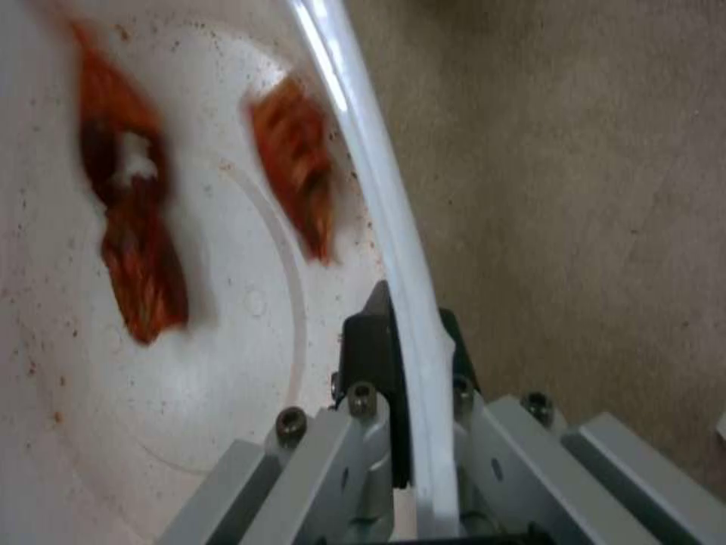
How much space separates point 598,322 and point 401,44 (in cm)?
53.2

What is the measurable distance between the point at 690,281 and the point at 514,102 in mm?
382

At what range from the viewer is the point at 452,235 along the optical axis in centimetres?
72.5

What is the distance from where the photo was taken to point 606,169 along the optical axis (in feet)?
2.101

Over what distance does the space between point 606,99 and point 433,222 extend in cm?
32.9

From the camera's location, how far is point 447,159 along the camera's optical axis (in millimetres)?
701

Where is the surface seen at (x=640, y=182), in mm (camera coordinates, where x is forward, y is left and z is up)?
(631, -478, 117)

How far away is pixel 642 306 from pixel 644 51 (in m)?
0.324

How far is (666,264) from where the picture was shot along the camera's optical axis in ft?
2.106

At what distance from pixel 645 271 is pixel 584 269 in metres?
0.097

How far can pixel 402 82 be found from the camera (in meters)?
0.694

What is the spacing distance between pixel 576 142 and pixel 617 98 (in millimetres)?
79

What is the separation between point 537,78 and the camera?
2.110 feet

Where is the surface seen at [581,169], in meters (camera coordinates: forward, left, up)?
(0.649, -0.385, 0.137)

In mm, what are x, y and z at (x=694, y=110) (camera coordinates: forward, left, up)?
(598, -539, 199)

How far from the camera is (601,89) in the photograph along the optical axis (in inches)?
24.53

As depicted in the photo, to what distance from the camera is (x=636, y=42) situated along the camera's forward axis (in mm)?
601

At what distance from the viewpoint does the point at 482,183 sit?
2.271 ft
